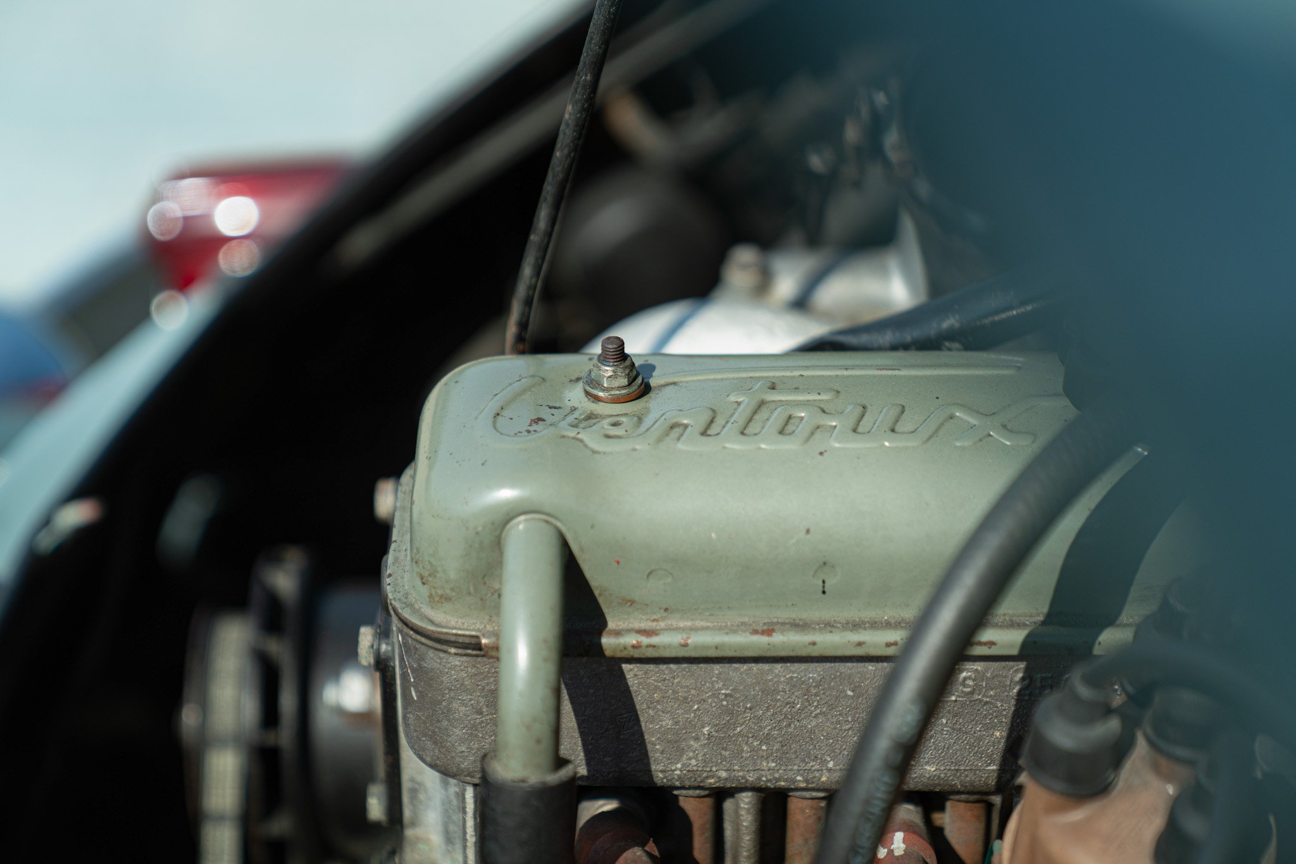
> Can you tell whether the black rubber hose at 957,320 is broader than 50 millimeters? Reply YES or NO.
NO
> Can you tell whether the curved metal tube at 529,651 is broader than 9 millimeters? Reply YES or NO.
YES
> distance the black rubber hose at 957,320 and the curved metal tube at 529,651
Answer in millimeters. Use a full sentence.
In the real scene, the black rubber hose at 957,320 and the curved metal tube at 529,651 are separated by 229 millimeters, point to point.
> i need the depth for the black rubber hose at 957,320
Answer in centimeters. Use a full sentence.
The black rubber hose at 957,320 appears at a camera distance of 58.5 centimeters.
